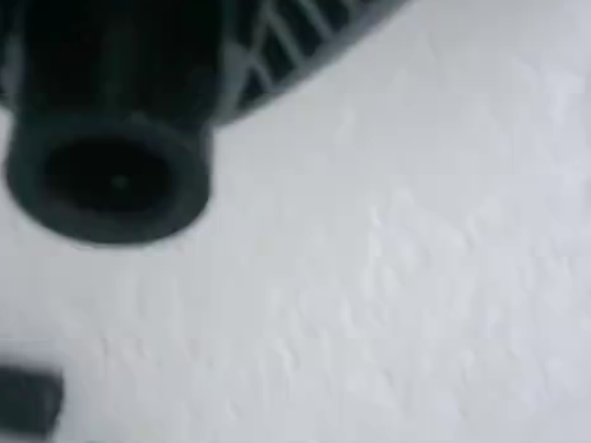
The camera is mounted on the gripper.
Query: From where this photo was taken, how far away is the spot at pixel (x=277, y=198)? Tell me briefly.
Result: Close to 30.3 centimeters.
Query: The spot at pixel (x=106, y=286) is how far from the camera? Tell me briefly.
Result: The spot at pixel (x=106, y=286) sits about 29.4 centimeters away.
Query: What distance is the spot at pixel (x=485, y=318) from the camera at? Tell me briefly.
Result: Approximately 31.3 centimeters.
